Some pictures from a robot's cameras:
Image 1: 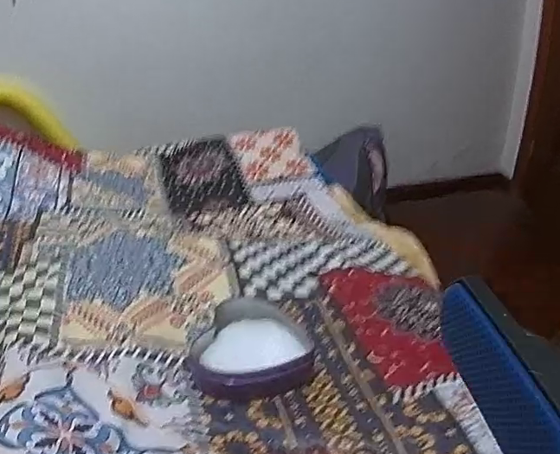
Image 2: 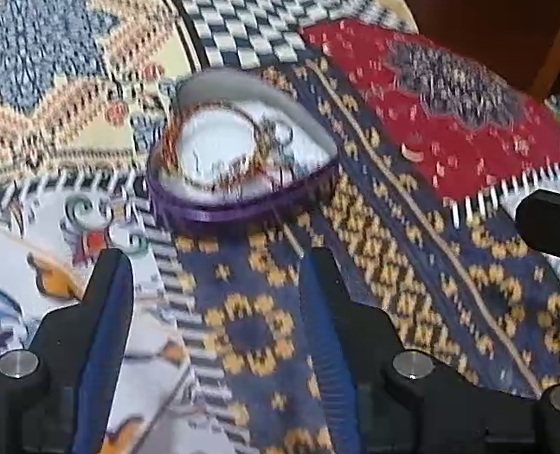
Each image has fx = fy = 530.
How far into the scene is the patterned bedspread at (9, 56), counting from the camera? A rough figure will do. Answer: 1ft
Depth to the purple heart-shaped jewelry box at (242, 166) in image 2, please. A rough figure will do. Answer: 1ft
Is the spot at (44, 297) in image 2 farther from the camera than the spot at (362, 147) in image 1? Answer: No
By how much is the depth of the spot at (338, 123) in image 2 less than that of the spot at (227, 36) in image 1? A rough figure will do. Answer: 4ft
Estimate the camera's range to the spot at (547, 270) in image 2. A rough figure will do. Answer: 1ft
